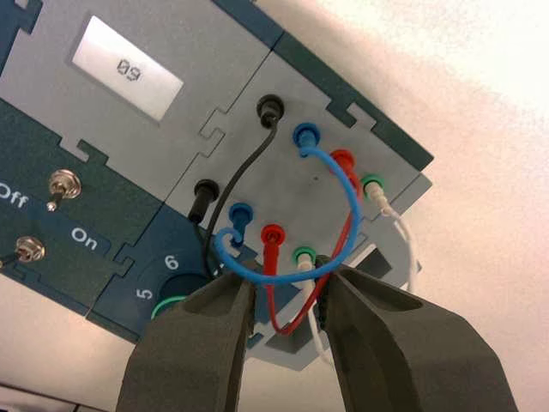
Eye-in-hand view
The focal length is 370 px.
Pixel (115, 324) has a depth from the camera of 10 inches.
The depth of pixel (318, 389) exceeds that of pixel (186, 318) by 13 inches.
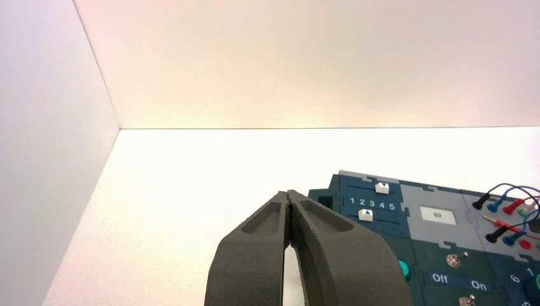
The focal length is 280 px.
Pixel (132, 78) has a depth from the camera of 21 inches.
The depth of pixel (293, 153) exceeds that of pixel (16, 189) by 10 inches.
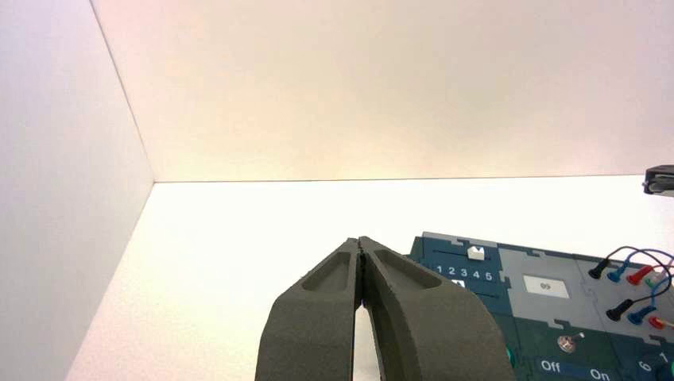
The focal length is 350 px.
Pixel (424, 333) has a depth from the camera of 3 inches.
